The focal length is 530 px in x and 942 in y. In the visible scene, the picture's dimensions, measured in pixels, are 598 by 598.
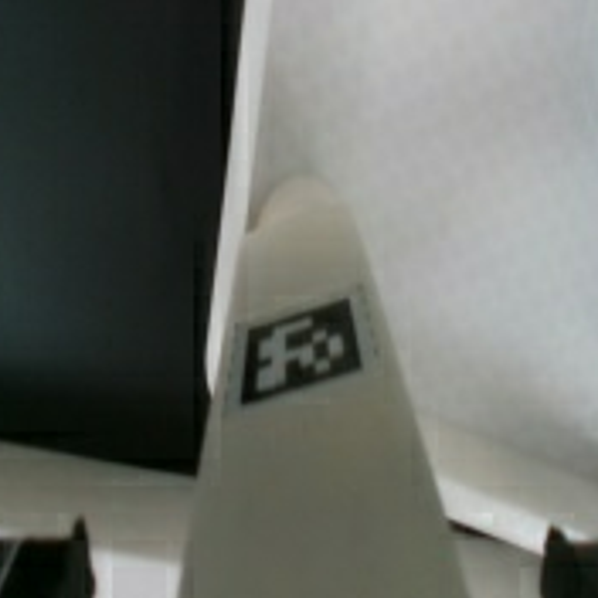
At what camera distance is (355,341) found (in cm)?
9.7

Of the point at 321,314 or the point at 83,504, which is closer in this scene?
the point at 321,314

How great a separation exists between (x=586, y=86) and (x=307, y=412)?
0.13 metres

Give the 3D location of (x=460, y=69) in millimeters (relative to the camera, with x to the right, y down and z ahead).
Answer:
(49, -40, 166)

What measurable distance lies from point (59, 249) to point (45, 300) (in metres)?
0.01

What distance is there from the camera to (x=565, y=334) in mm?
182

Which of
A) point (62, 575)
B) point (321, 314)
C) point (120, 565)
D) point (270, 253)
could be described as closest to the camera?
point (62, 575)

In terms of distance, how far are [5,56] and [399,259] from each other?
0.13 metres

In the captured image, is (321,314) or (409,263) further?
(409,263)

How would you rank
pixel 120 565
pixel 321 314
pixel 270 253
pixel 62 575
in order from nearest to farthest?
1. pixel 62 575
2. pixel 321 314
3. pixel 270 253
4. pixel 120 565

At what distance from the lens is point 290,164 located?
0.17 m

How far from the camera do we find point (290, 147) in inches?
6.66

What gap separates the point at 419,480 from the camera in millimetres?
73

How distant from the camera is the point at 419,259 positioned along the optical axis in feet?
0.58

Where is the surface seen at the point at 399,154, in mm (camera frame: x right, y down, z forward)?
(32, -26, 170)

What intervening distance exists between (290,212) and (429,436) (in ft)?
0.21

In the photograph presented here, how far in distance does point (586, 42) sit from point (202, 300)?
5.04 inches

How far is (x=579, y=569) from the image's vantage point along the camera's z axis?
0.08 metres

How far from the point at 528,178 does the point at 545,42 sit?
0.02m

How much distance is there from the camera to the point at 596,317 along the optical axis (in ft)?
0.59

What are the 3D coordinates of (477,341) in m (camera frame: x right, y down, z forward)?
(0.059, 0.008, 0.181)

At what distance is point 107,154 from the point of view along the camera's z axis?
6.69 inches

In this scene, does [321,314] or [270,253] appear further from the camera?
[270,253]
